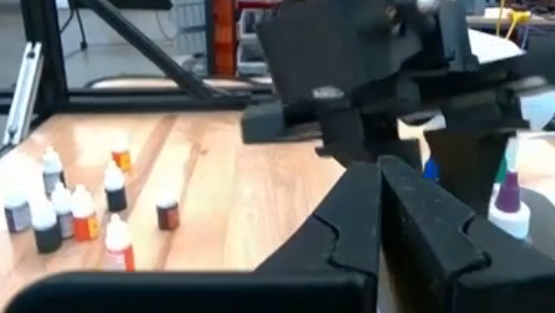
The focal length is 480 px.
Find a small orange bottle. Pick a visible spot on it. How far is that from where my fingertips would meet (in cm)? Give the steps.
Where the fingertips would meet: at (378, 173), depth ≈ 10.9 cm
Small orange bottle: at (82, 200), depth ≈ 40.7 cm
Ahead = object depth - fingertip depth = 40.7 - 10.9 = 29.8 cm
Right of the fingertips ≈ -22.6 cm
Down from the fingertips ≈ 7.5 cm
Distance = √(ahead² + right² + down²) = √(29.8² + (-22.6)² + 7.5²) = 38.1 cm
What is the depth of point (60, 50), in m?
0.697
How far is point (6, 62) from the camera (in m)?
3.427
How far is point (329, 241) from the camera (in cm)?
6.6
